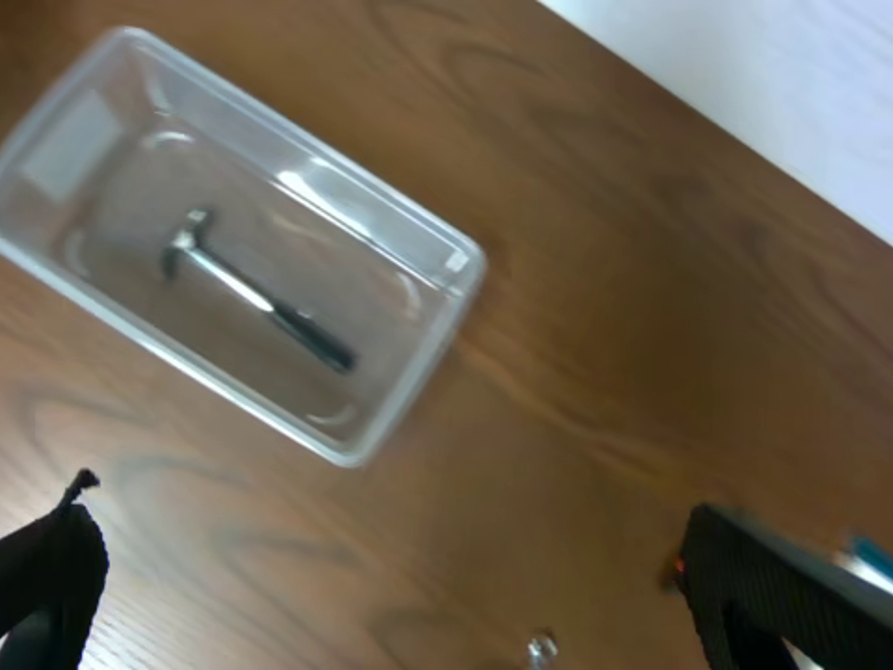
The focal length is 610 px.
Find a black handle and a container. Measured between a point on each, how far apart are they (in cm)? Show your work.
Black handle: at (324, 345), depth ≈ 50.6 cm
Container: at (146, 146), depth ≈ 51.9 cm
Gap in the image plane ≈ 23.2 cm
Depth gap = 51.9 - 50.6 = 1.3 cm
Distance = √(gap in the image plane² + depth gap²) = √(23.2² + 1.3²) = 23.2 cm
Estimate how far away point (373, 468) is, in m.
0.497
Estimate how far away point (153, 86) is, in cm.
49.1
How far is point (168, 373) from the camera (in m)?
0.490
